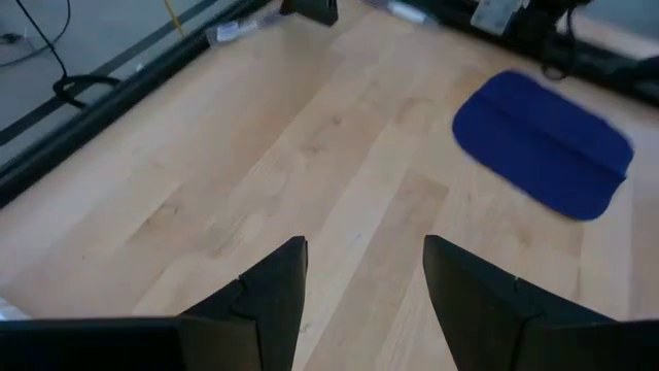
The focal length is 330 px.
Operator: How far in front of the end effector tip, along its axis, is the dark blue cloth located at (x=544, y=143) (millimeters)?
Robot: The approach-axis offset between the TCP and the dark blue cloth located at (x=544, y=143) is 296 millimeters.
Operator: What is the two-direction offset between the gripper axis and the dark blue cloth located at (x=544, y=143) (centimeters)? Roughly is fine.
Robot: To line the gripper up with the dark blue cloth located at (x=544, y=143) in its own frame, it should move 24 centimeters to the right and 3 centimeters down.
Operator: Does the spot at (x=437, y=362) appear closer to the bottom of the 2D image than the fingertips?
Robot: Yes.
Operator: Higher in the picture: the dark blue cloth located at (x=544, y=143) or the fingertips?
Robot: In the picture, the dark blue cloth located at (x=544, y=143) appears higher than the fingertips.
